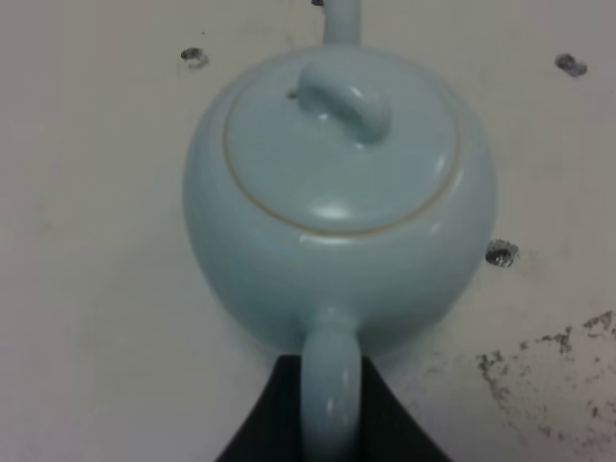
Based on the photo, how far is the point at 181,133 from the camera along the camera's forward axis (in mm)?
224
